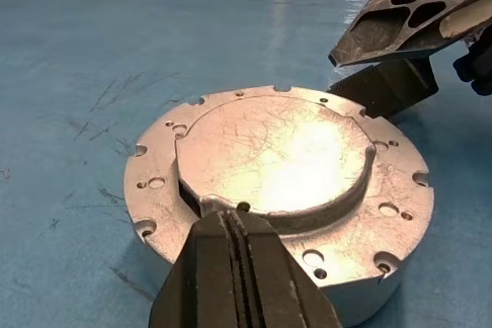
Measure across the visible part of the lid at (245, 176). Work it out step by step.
Actual size ≈ 9.2 cm
Opposite edges: (140, 138), (421, 240)
Apparent size = √((421 - 140)² + (240 - 138)²) = 299 px
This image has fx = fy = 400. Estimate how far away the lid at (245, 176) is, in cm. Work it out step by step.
Distance = focal length × actual size / apparent size = 400 × 9.2 / 299 = 12.3 cm
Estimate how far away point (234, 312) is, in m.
0.063
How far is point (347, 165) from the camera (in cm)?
11.7
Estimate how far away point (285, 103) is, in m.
0.141
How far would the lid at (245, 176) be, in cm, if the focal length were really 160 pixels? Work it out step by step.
Distance = focal length × actual size / apparent size = 160 × 9.2 / 299 = 4.9 cm
